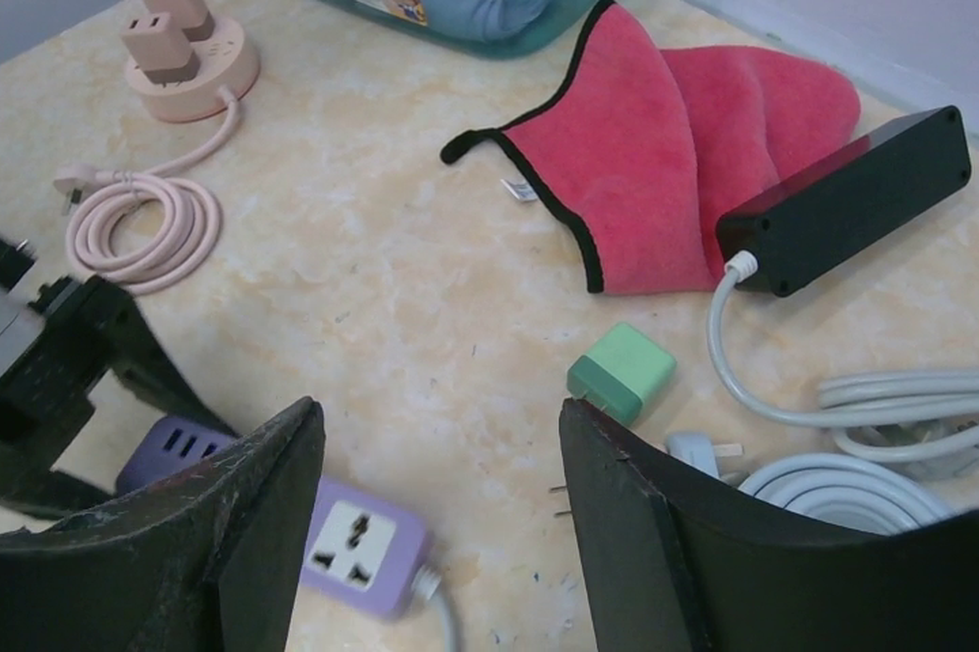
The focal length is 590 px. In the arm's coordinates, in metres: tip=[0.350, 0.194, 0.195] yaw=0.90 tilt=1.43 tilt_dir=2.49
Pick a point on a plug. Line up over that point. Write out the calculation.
Plug: at (366, 546)
Spot straight below the gripper: (490, 554)
Offset right in the image ≈ -0.057 m
Offset up in the image ≈ -0.003 m
Image right, in the arm's axes = (cos(yaw), sin(yaw)) = (cos(0.90), sin(0.90)) = (0.622, 0.783)
Image up, in the arm's axes = (-sin(yaw), cos(yaw)) = (-0.783, 0.622)
Move = offset right × image right + offset up × image up = -0.057 × (0.622, 0.783) + (-0.003) × (-0.783, 0.622) = (-0.033, -0.046) m
New position = tip + move = (0.350, 0.194) + (-0.033, -0.046) = (0.317, 0.148) m
Length of the move = √((-0.033)² + (-0.046)²) = 0.057 m
Already lined up (within 0.02 m)? 0.057 ≥ 0.02, so no
